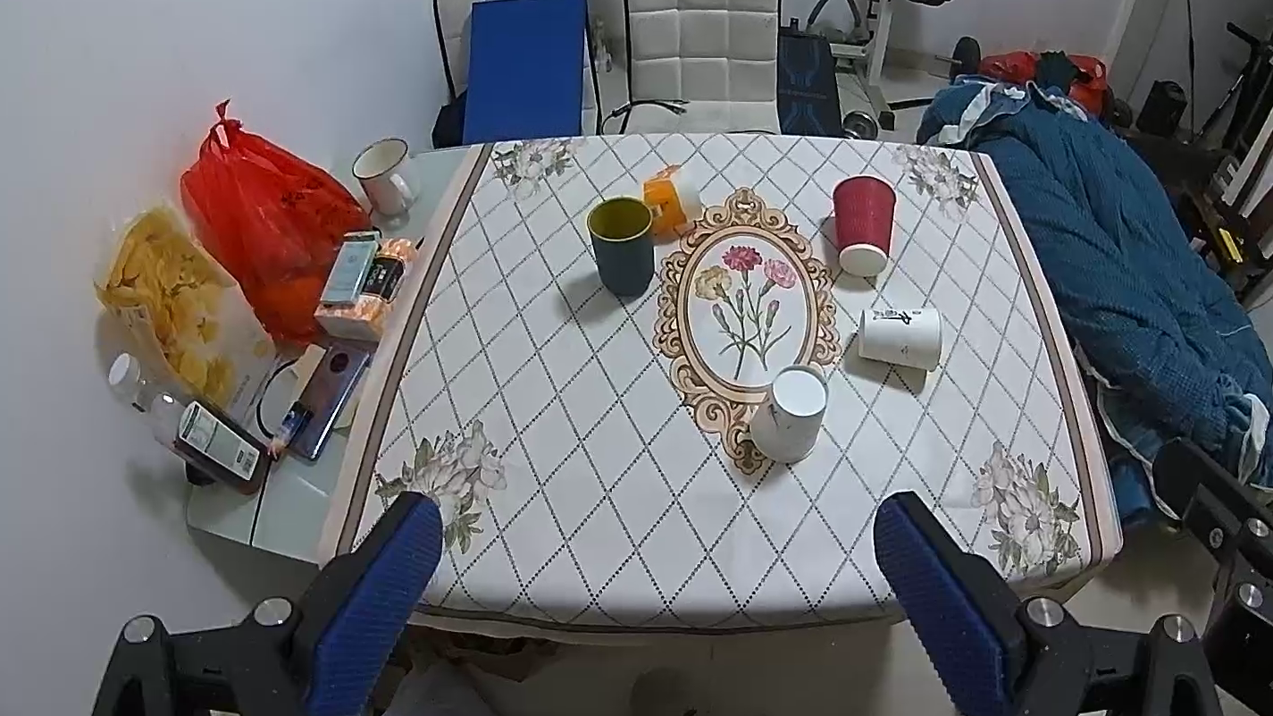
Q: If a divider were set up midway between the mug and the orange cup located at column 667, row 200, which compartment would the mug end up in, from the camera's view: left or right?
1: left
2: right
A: 1: left
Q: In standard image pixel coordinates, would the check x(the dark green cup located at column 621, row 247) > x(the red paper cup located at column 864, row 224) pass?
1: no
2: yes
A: 1: no
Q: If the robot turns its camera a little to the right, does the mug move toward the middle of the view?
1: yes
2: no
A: 2: no
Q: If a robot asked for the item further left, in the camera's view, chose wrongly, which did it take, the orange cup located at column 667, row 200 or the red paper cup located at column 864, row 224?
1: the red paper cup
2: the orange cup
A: 1: the red paper cup
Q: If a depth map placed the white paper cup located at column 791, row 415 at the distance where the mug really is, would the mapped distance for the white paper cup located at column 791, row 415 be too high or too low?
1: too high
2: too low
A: 1: too high
